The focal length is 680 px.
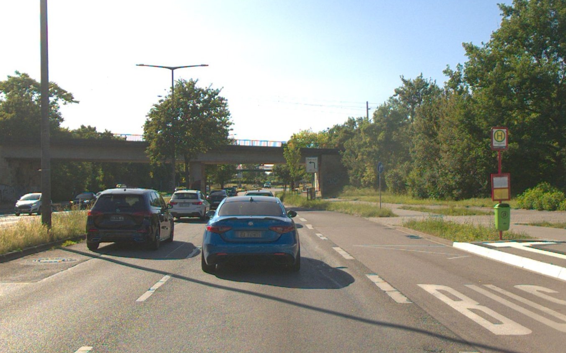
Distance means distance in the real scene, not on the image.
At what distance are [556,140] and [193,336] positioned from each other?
1387 inches

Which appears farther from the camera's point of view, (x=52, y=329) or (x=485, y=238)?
(x=485, y=238)

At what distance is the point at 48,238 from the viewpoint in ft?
58.4

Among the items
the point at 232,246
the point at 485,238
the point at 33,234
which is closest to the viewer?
the point at 232,246

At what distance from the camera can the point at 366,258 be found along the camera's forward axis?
15761mm

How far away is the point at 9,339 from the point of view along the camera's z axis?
279 inches

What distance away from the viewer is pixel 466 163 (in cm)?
4493

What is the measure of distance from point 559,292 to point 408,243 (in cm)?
998

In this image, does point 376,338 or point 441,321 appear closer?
point 376,338

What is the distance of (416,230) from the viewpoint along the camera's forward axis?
25069 mm

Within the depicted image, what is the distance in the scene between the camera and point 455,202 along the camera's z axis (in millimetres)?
42820

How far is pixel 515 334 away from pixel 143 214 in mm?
10589

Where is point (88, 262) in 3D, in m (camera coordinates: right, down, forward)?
(-4.25, 1.80, 14.74)

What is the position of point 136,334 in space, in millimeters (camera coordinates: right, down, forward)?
(-1564, 1619, 7226)

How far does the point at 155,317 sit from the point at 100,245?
843 cm

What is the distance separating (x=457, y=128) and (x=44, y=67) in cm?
3256

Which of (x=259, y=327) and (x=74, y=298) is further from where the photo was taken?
(x=74, y=298)

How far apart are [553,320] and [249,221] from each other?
17.6 feet

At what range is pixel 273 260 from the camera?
11746 millimetres

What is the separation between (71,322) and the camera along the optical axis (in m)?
8.00

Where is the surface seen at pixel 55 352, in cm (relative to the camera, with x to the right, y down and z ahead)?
(-219, 161, 648)

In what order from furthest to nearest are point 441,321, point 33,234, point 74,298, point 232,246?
point 33,234 → point 232,246 → point 74,298 → point 441,321

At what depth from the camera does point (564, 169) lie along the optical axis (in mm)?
42412
